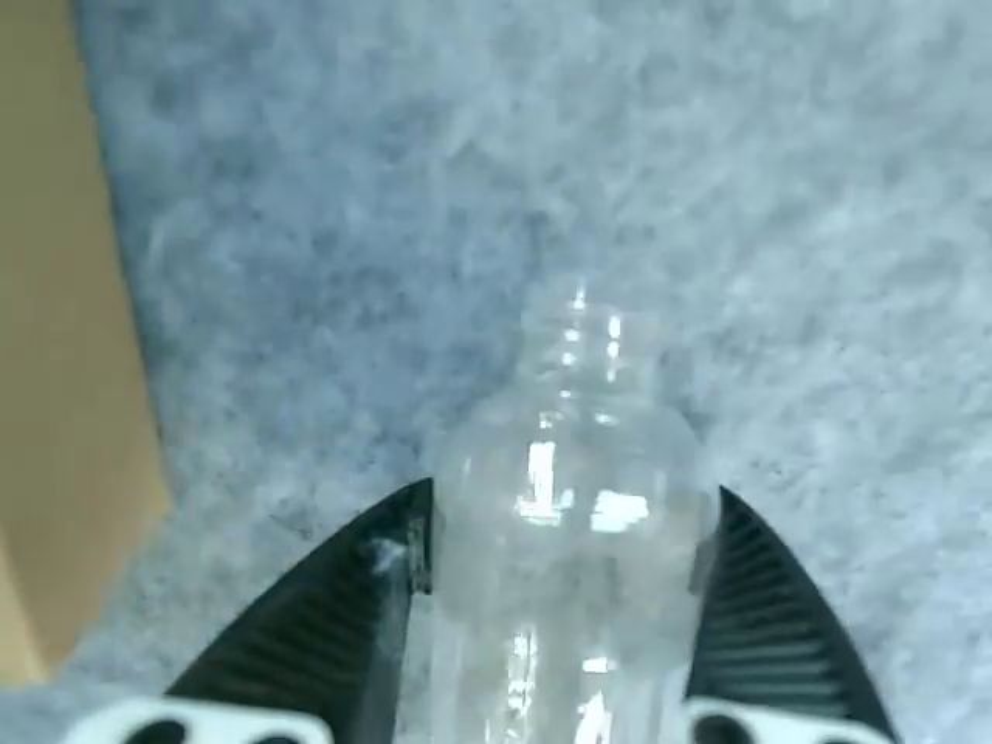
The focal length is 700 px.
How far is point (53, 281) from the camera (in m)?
0.09
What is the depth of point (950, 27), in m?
0.10
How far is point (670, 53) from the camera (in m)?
0.10
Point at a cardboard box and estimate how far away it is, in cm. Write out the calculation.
Position in the image: (84, 496)
Edges: (84, 82), (84, 628)
Span in pixels = 628 - 82 = 546 px
Actual span ≈ 7.7 cm
Distance from the camera = focal length × actual span / span in pixels = 700 × 7.7 / 546 = 9.9 cm
